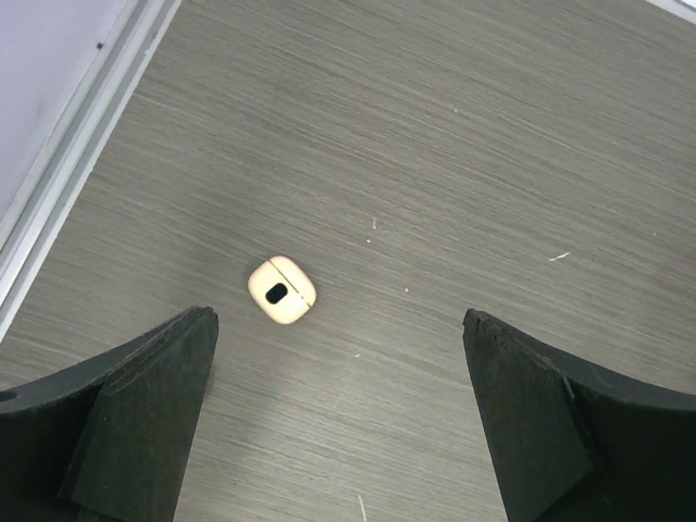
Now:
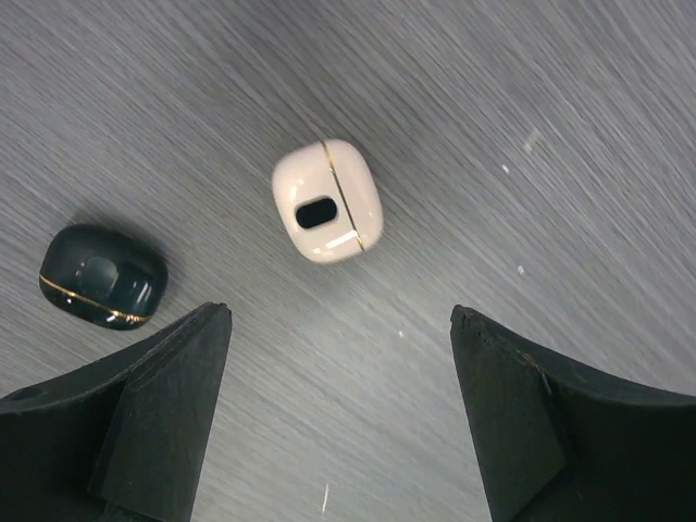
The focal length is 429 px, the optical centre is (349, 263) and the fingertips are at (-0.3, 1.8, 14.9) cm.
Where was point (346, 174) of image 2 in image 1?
[285, 269]
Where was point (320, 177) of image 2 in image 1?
[273, 275]
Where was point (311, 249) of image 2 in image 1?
[279, 315]
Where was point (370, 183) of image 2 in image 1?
[299, 270]
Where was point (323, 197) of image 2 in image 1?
[278, 284]
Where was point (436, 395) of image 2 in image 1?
[399, 390]
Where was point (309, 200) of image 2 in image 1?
[270, 288]
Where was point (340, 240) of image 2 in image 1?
[295, 305]
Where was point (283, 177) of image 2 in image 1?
[253, 282]
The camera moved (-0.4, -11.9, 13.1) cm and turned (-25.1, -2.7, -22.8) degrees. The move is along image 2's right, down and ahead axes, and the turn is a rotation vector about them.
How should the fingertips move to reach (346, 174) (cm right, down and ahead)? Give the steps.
Match in image 1: (285, 269)
Lens distortion: small
Corrected for the turn = (285, 269) rotated by (25.1, 2.7, 22.8) degrees = (343, 50)
Shift in y = 50 − 174 = -124 px
Pixels from centre = 50 − 263 = -213 px
Depth = (focal length × move down − pixels from centre × move ahead) / shift = (429 × (-11.9) − (-213) × 13.1) / (-124) = (-5105.1 − (-2790.3)) / (-124) = -2314.8 / (-124) = 18.7 cm
Right of the camera = (x − centre x) × depth / focal length = (346 − 349) × 18.7 / 429 = -0.1 cm
Down from the camera = (y − centre y) × depth / focal length = (174 − 263) × 18.7 / 429 = -3.9 cm
From the fingertips = (right, down, depth) − fingertips = (-0.1, -3.9, 18.7) − (-0.3, 1.8, 14.9) = (0.2, -5.7, 3.8) cm
Is that point where the fingertips would close? no
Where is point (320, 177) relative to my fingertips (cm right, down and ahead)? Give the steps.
Match in image 1: (273, 275)
Lens distortion: small
Corrected for the turn = (273, 275) rotated by (25.1, 2.7, 22.8) degrees = (328, 52)
Shift in y = 52 − 177 = -125 px
Pixels from centre = 52 − 263 = -211 px
Depth = (focal length × move down − pixels from centre × move ahead) / shift = (429 × (-11.9) − (-211) × 13.1) / (-125) = (-5105.1 − (-2764.1)) / (-125) = -2341 / (-125) = 18.7 cm
Right of the camera = (x − centre x) × depth / focal length = (320 − 349) × 18.7 / 429 = -1.3 cm
Down from the camera = (y − centre y) × depth / focal length = (177 − 263) × 18.7 / 429 = -3.7 cm
From the fingertips = (right, down, depth) − fingertips = (-1.3, -3.7, 18.7) − (-0.3, 1.8, 14.9) = (-1.0, -5.5, 3.8) cm
Is that point where the fingertips would close? no
